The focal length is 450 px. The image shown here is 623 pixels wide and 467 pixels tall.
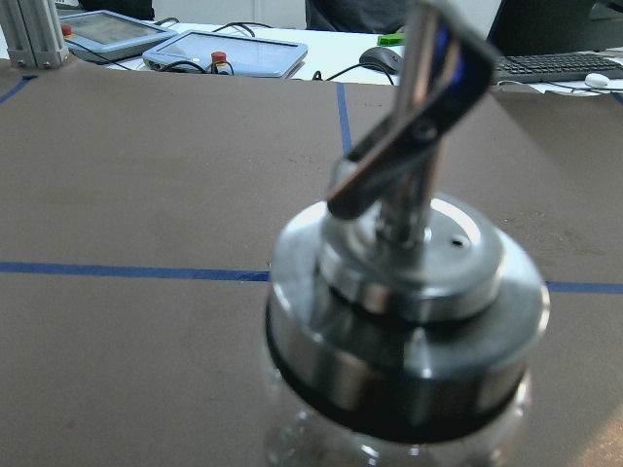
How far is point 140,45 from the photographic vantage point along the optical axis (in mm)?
967

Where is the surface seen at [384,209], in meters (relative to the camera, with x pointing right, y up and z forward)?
(0.023, 0.007, 0.146)

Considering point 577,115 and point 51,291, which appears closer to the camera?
point 51,291

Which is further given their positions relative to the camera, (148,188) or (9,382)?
(148,188)

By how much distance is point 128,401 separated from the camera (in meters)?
0.236

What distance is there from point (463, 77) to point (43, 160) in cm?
42.9

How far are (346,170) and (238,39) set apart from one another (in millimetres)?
1008

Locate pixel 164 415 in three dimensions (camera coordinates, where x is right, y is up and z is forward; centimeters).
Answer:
(-7.6, -9.5, 23.1)

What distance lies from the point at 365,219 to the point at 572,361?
7.82 inches

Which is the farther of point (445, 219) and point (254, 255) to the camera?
point (254, 255)

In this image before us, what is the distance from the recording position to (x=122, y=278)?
12.07 inches

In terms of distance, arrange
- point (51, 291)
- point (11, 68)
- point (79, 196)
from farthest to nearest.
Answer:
point (11, 68) → point (79, 196) → point (51, 291)

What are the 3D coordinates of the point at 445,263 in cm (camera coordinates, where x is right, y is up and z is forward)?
(4.4, -1.0, 15.0)

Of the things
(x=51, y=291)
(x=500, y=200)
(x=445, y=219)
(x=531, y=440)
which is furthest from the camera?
(x=500, y=200)

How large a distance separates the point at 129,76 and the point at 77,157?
224 millimetres

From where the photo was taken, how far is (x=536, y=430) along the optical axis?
0.238 metres

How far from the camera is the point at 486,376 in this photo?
0.467 feet

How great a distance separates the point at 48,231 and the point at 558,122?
0.582 m

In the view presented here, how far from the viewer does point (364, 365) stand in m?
0.145

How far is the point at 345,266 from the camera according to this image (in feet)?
0.502

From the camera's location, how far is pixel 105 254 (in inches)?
12.76

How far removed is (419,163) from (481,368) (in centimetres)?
6.8

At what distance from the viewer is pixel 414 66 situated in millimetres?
112
